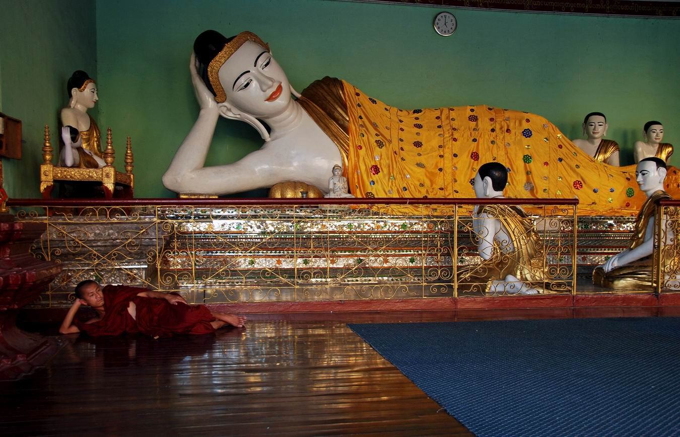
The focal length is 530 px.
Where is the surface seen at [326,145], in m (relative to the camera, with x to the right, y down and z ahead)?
(-0.12, -0.65, 4.72)

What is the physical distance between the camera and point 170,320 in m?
2.79

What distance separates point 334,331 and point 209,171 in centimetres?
225

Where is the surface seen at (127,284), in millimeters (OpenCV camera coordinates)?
(-1375, 430, 3420)

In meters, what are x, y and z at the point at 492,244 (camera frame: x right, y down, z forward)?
(1.04, 0.18, 3.60)

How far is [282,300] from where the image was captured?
3.43 metres

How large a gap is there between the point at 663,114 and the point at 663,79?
1.38 feet

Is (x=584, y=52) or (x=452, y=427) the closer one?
(x=452, y=427)

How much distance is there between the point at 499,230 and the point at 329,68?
9.72 ft

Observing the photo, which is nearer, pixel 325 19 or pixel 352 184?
pixel 352 184

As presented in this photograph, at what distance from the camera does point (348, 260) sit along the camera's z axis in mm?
4203

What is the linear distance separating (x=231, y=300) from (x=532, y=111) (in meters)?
4.30

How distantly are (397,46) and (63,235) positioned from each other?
3.95 meters

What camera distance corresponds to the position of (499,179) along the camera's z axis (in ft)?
12.0

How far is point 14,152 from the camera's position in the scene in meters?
3.61

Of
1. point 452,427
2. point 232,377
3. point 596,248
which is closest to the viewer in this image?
point 452,427

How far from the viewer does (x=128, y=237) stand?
3521 mm

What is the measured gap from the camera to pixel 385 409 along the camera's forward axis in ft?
5.64

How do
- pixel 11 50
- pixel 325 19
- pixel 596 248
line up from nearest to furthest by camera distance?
pixel 11 50 < pixel 596 248 < pixel 325 19

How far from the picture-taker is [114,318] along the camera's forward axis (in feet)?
9.32

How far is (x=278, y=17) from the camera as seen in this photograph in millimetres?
5617

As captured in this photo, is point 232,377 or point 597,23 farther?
point 597,23

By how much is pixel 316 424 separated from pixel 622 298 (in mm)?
2808
